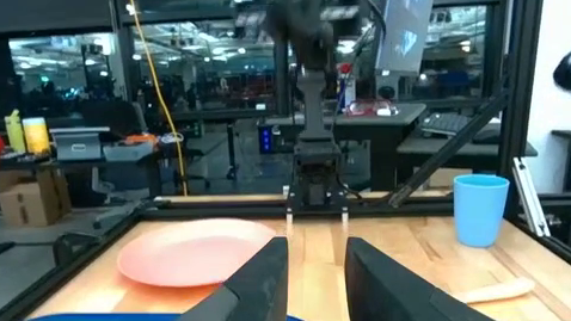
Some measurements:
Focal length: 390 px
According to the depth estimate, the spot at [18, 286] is 2.041 m from the camera.
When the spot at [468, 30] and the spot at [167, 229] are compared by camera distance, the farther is the spot at [468, 30].
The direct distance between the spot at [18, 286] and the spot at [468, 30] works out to 4.092 m.
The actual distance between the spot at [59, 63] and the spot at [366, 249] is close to 3.988 m.
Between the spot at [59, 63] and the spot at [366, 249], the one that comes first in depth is the spot at [366, 249].
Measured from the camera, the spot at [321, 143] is 0.759 m away.
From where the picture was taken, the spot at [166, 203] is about 0.847 m away.
